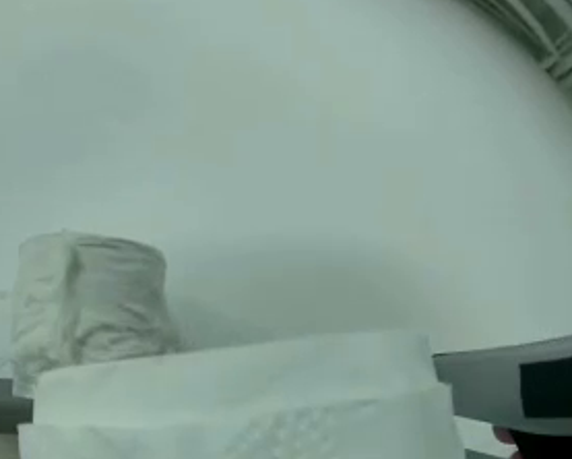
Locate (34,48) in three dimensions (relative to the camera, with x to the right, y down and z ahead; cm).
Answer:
(-32.2, -26.1, 32.5)

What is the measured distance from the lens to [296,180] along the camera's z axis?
378 millimetres

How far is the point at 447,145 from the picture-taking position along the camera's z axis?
57.6 centimetres

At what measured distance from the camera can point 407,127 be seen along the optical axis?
540 mm

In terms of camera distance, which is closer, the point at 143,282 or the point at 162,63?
the point at 143,282

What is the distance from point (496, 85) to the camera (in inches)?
35.53

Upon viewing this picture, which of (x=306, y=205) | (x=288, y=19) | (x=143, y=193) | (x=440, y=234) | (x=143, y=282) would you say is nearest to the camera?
(x=143, y=282)

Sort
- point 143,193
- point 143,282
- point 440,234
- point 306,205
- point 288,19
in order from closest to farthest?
point 143,282, point 143,193, point 306,205, point 440,234, point 288,19

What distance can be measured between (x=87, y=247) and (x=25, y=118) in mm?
261

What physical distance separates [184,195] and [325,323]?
19.9cm

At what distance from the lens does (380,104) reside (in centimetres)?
53.5

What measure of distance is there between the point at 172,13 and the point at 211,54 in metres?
0.118

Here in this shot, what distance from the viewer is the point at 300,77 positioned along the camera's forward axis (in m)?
0.476

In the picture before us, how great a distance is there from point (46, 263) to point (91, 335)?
4.7 cm

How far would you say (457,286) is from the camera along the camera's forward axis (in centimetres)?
42.5

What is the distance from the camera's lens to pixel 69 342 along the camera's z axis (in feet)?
0.427

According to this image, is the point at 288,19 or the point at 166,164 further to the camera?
the point at 288,19

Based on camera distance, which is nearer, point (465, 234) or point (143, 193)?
point (143, 193)

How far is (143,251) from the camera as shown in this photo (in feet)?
0.601

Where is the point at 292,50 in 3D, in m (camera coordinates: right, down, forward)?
(0.015, -0.298, 0.504)

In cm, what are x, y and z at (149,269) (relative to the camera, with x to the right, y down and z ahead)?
(-8.7, 2.4, 18.6)

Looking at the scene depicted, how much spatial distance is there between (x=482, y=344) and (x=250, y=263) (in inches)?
14.30

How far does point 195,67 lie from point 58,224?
10.81 inches
